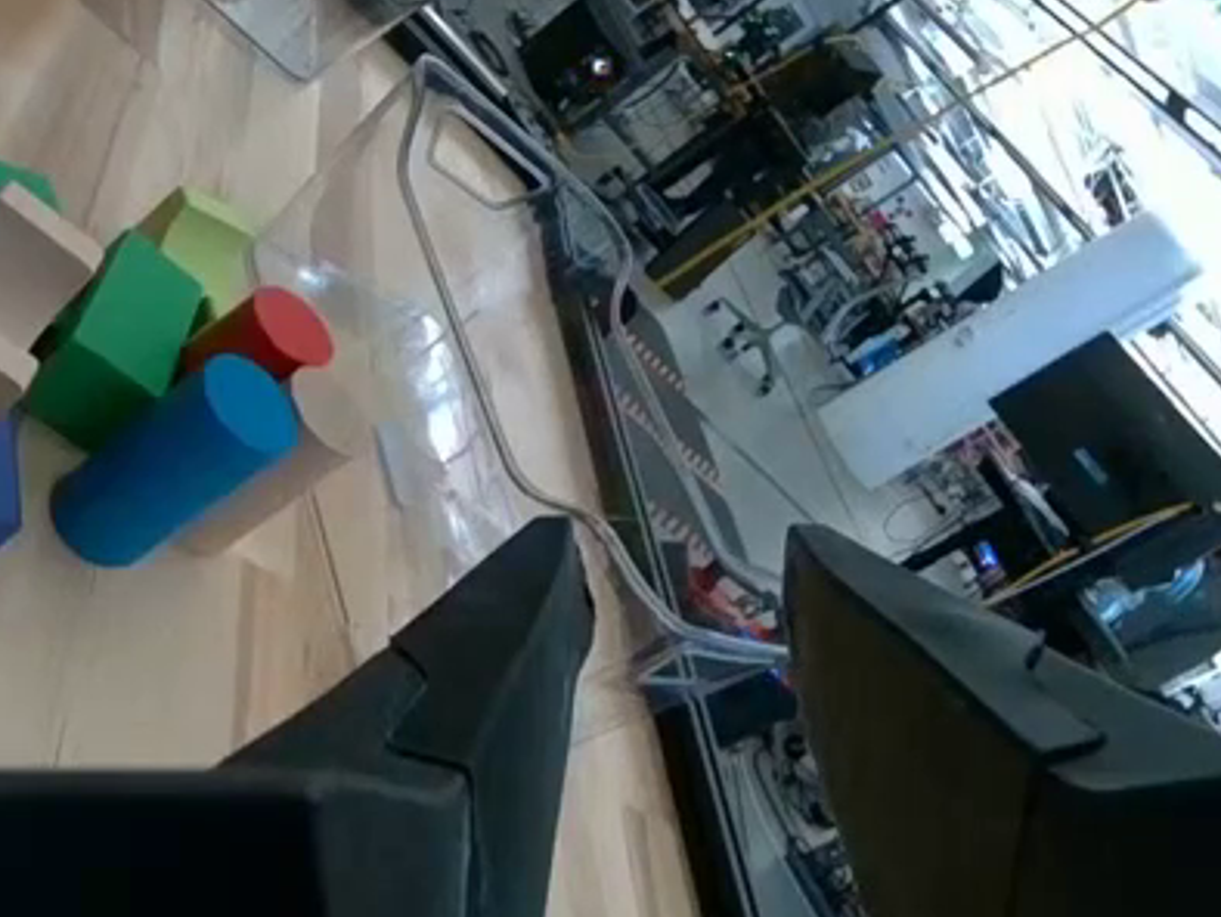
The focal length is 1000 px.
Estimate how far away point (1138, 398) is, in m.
2.90
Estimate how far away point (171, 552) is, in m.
0.29
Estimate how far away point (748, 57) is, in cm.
460.8
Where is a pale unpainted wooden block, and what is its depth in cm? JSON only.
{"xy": [13, 264], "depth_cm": 24.7}
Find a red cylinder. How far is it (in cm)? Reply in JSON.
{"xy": [271, 326], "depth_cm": 28.5}
